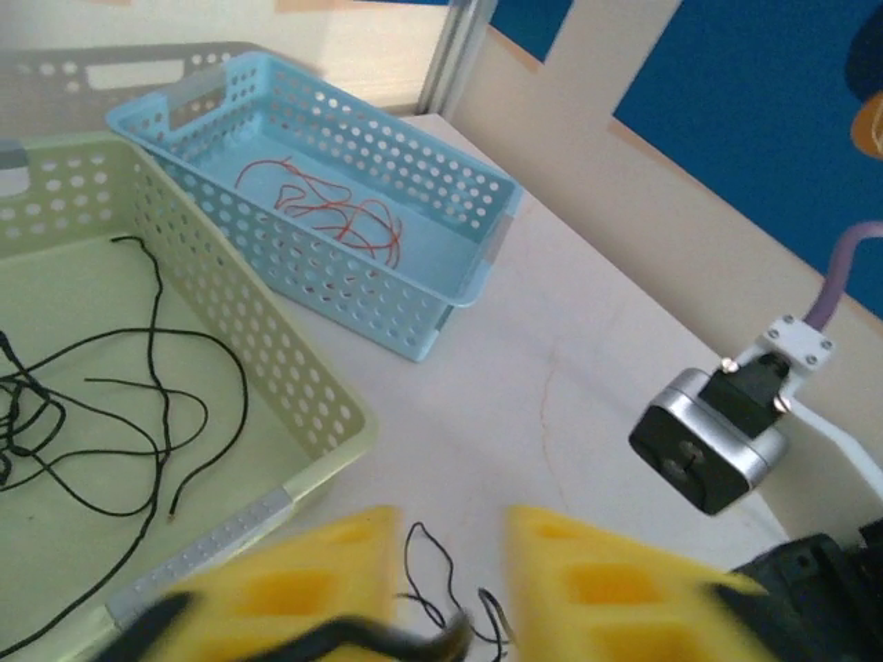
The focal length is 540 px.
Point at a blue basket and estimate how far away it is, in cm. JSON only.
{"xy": [255, 111], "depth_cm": 54.9}
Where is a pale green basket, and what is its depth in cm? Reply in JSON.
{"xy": [75, 286], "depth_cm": 37.5}
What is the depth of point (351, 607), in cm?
6.5
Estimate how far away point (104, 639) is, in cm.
19.7
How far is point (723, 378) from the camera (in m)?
0.18
